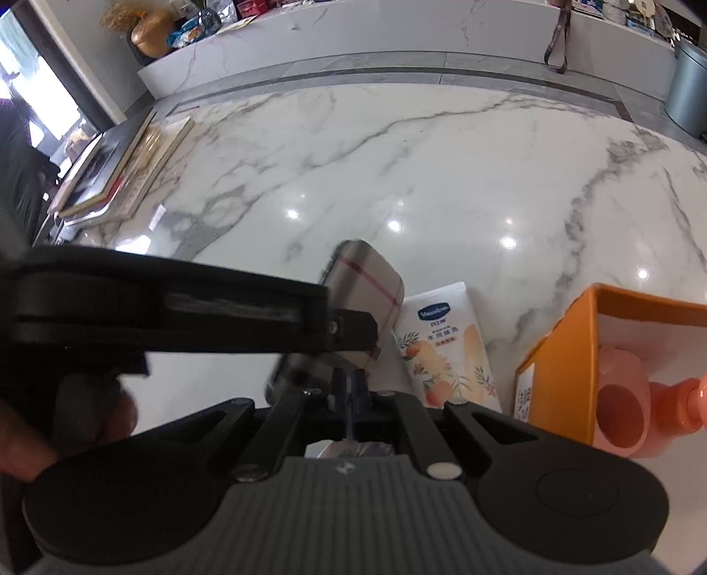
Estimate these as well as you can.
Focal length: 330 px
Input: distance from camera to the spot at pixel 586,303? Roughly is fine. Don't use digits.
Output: three inches
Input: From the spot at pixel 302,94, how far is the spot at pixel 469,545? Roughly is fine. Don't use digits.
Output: nineteen inches
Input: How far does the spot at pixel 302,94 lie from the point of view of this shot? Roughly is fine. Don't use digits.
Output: sixteen inches
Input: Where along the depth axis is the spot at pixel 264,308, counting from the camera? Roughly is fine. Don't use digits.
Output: three inches
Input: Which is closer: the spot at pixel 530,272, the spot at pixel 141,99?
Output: the spot at pixel 530,272
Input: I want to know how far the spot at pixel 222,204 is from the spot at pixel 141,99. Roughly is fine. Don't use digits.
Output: ninety-nine inches
